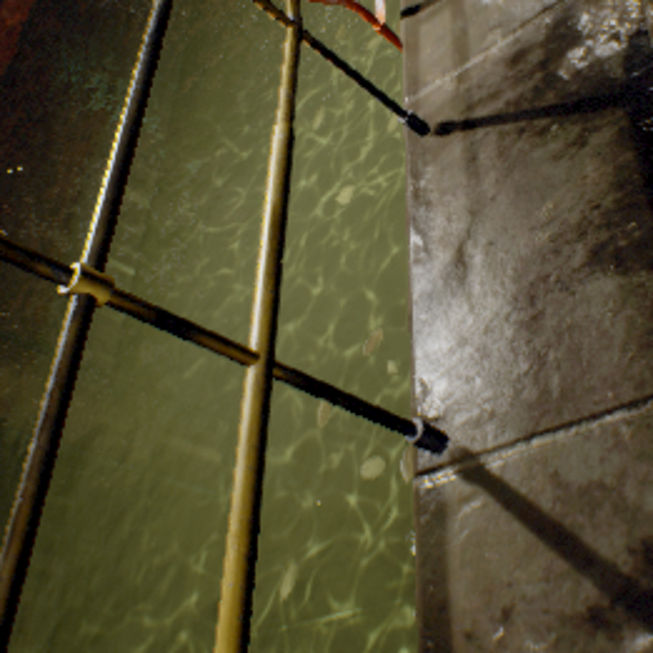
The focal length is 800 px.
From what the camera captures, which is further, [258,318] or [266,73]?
[266,73]

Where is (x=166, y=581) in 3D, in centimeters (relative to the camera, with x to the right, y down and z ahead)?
(-198, 315, 1119)

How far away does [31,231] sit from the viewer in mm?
12946

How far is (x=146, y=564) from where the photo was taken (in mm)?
11430

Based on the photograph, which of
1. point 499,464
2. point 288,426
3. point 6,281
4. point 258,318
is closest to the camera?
point 258,318

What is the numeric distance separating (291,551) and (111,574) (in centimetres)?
285

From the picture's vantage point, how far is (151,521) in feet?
38.5

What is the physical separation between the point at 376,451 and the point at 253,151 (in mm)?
6858

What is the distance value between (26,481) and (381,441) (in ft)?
28.8

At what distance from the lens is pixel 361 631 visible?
28.9ft

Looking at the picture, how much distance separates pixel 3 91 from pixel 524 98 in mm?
13101

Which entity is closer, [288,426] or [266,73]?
[288,426]

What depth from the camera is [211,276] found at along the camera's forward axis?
13.5m

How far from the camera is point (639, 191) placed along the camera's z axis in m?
1.74

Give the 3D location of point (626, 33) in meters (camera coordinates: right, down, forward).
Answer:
(0.79, -0.77, 1.93)

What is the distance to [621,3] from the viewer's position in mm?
1985

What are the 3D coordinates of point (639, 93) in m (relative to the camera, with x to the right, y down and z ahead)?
(0.77, -0.57, 1.84)

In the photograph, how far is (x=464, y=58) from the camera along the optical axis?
2409 mm

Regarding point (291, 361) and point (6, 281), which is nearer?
point (291, 361)

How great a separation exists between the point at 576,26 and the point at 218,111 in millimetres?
14274

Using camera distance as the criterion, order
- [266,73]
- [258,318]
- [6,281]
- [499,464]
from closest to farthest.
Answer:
1. [258,318]
2. [499,464]
3. [6,281]
4. [266,73]

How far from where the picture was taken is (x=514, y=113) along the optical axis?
2144 mm

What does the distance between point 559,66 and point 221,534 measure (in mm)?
9658
